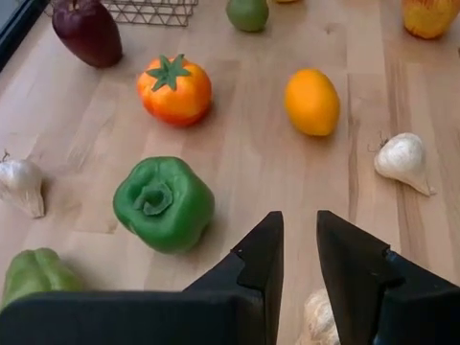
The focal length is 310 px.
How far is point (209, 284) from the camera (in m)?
0.060
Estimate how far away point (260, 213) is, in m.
0.314
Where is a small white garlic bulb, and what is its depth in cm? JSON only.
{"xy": [320, 315], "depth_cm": 26.2}
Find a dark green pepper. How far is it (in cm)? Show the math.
Pixel: (163, 199)
Opposite edges: (130, 174), (201, 232)
Apparent span = sqrt((201 - 130)^2 + (232 - 174)^2) = 92 px
Real span ≈ 7.6 cm
Depth = focal length * real span / apparent span = 310 * 7.6 / 92 = 25.6 cm
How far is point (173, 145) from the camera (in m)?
0.360
